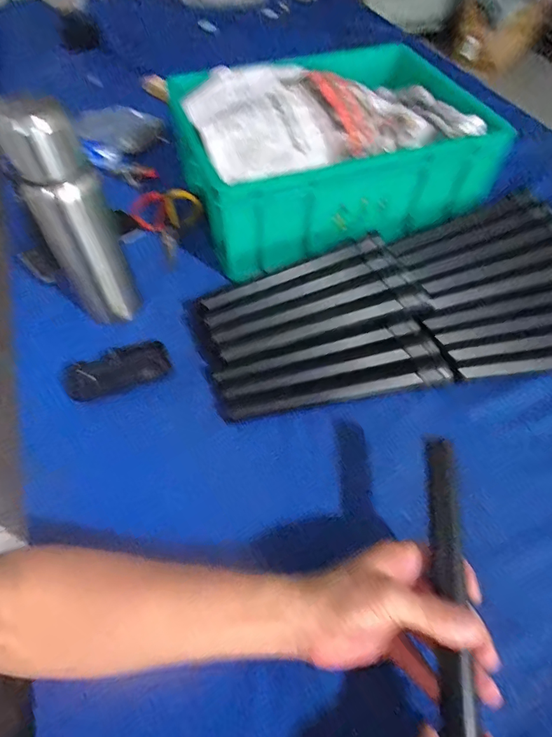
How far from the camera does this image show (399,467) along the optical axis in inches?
16.81

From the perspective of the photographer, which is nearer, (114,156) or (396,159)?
(396,159)

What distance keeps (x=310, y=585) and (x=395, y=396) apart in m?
0.228

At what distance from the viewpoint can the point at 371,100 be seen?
1.886 ft

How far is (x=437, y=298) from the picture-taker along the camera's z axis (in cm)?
51.9

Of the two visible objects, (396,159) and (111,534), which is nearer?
(111,534)

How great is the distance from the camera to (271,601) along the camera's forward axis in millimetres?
309

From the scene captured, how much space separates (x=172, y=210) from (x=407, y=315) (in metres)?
0.393

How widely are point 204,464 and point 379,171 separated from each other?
39.8cm

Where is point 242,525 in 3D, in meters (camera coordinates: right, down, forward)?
(-0.032, 0.150, 0.405)

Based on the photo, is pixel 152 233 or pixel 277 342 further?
pixel 152 233

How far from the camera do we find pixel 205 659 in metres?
0.317

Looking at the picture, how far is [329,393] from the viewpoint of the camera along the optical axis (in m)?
0.469

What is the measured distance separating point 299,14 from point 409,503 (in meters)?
1.363

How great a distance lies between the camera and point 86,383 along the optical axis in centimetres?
47.0

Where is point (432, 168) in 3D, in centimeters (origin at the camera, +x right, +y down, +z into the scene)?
(19.7, -25.2, 53.2)

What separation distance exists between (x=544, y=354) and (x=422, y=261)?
0.596ft

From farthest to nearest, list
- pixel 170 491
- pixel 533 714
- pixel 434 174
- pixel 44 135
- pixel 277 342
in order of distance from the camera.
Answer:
pixel 434 174, pixel 277 342, pixel 170 491, pixel 44 135, pixel 533 714

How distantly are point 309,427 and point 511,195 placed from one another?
1.491 ft

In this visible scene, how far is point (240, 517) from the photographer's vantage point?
1.343 ft

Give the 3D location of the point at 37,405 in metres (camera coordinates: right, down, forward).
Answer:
(-0.254, 0.040, 0.449)

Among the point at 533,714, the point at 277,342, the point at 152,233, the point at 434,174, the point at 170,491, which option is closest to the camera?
the point at 533,714

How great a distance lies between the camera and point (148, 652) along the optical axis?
1.042 feet
